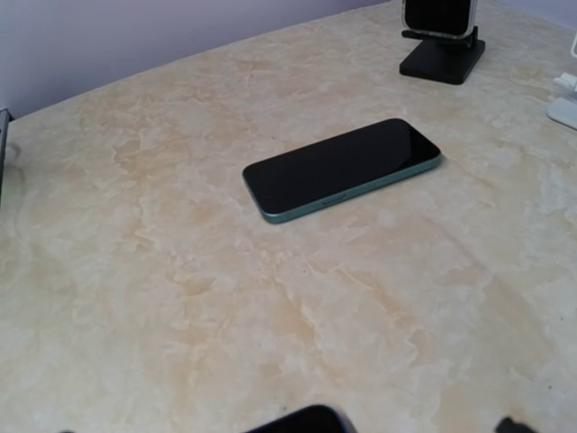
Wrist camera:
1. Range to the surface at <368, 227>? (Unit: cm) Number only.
31
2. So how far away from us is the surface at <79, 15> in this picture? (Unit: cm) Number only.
53
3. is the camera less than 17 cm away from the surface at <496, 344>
No
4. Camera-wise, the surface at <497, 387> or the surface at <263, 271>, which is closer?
surface at <497, 387>
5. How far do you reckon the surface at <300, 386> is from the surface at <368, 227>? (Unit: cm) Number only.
12
